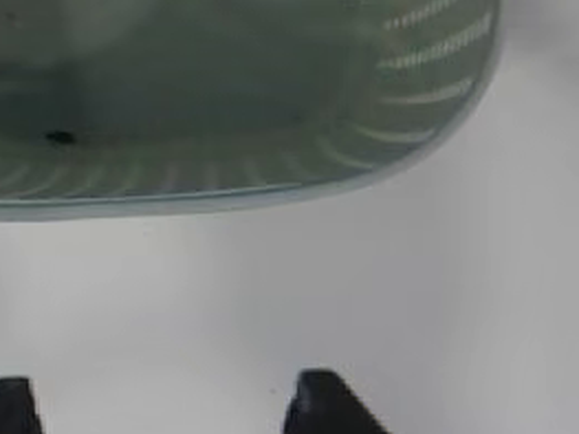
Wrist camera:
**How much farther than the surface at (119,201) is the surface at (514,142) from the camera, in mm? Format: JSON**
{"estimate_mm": 97}

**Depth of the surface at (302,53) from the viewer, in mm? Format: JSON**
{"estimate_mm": 292}

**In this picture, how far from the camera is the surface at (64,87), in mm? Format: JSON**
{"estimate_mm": 289}

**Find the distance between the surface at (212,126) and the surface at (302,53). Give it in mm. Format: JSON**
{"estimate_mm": 31}

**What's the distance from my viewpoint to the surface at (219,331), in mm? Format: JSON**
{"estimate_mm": 291}

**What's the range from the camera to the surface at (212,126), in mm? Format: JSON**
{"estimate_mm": 289}

